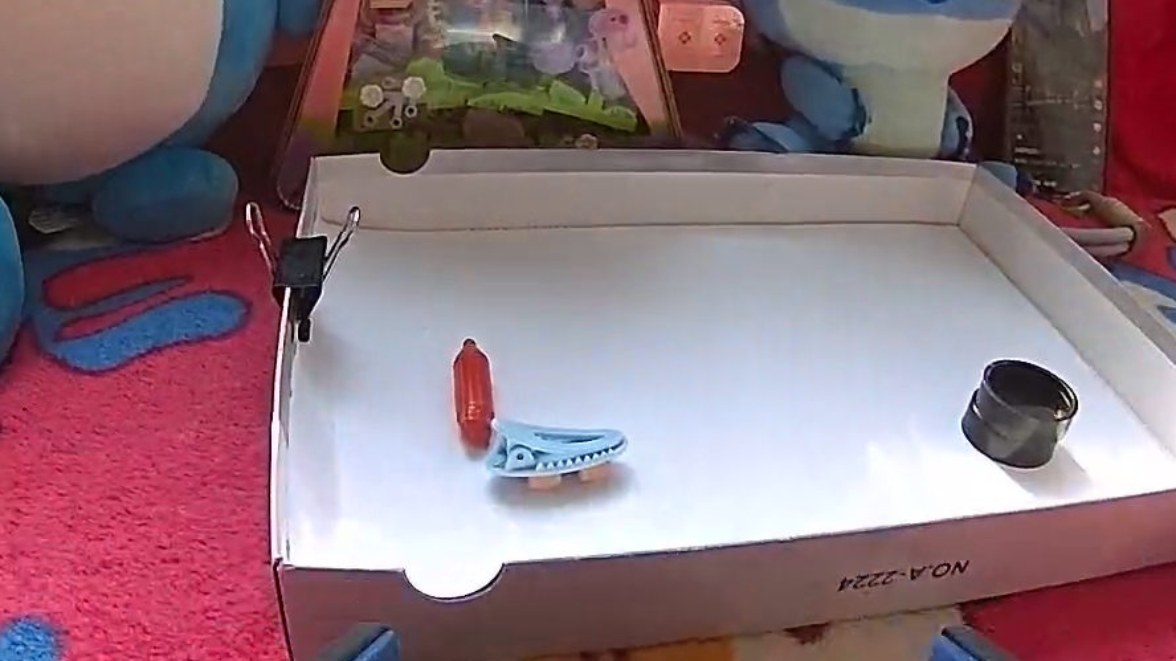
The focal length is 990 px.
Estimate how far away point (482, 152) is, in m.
0.377
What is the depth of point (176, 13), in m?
0.312
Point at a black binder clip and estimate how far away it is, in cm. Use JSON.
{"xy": [305, 273], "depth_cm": 28.1}
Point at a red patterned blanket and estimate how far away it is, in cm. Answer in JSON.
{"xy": [16, 572], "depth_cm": 21.2}
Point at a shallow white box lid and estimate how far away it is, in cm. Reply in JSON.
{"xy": [744, 588], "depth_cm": 22.3}
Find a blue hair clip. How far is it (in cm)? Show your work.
Pixel: (556, 453)
Endpoints: (491, 448), (617, 459)
Apparent size = sqrt((617 - 491)^2 + (459 - 448)^2) = 126 px
Actual size ≈ 3.4 cm
Distance = focal length * actual size / apparent size = 990 * 3.4 / 126 = 26.7 cm
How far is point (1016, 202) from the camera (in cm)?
41.3
